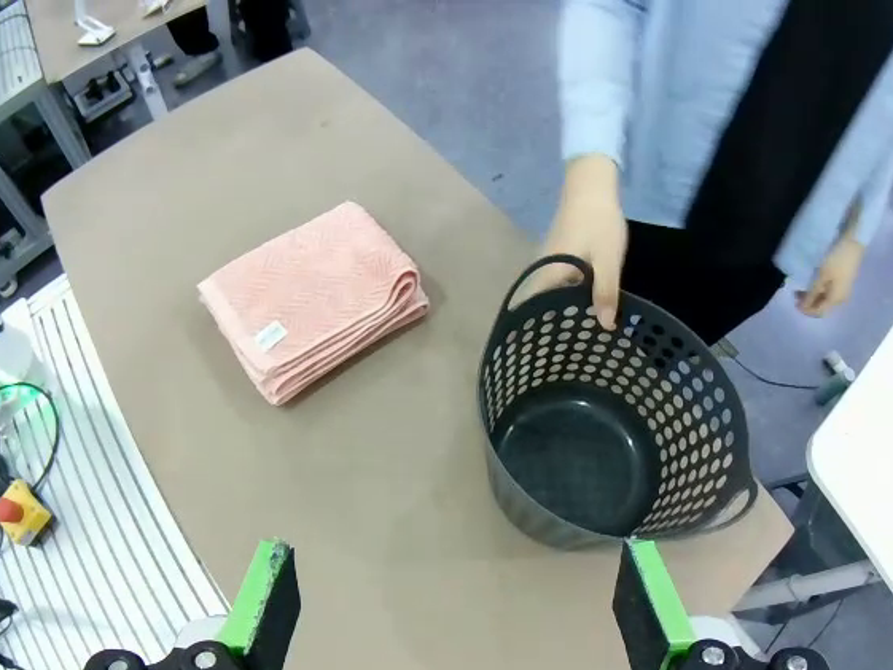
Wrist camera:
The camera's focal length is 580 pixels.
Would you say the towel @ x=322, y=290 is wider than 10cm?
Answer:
yes
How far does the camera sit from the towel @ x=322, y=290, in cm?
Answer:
69.4cm
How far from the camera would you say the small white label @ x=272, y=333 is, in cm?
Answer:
66.9cm
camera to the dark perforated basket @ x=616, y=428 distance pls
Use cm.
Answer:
67.6cm
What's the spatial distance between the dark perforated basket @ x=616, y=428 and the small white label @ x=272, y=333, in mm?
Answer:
431mm
